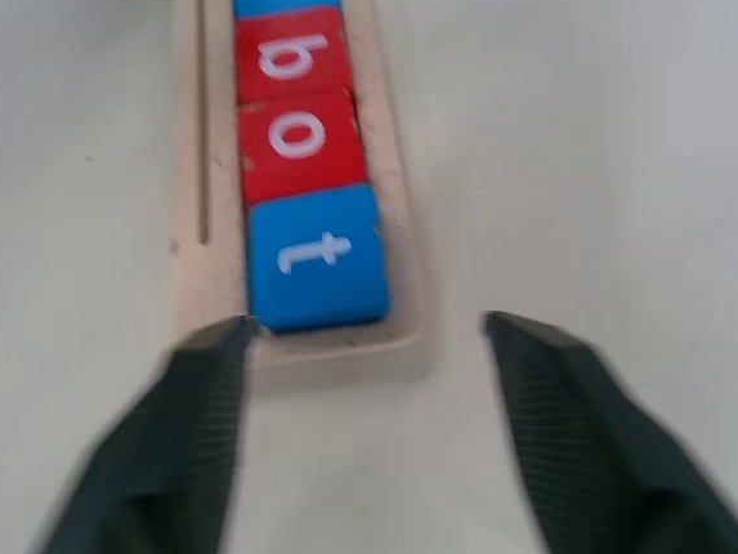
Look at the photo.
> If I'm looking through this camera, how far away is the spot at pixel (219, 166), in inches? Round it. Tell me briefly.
The estimated depth of the spot at pixel (219, 166) from the camera is 6in.
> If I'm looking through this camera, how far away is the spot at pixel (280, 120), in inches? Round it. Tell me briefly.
The estimated depth of the spot at pixel (280, 120) from the camera is 6in.
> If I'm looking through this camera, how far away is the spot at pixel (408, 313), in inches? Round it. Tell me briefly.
The estimated depth of the spot at pixel (408, 313) from the camera is 5in.
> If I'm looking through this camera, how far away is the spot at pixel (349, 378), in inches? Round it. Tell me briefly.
The estimated depth of the spot at pixel (349, 378) from the camera is 5in.
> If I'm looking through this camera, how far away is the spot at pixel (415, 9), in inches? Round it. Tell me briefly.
The estimated depth of the spot at pixel (415, 9) from the camera is 7in.
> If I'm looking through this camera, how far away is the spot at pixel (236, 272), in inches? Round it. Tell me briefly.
The estimated depth of the spot at pixel (236, 272) from the camera is 5in.
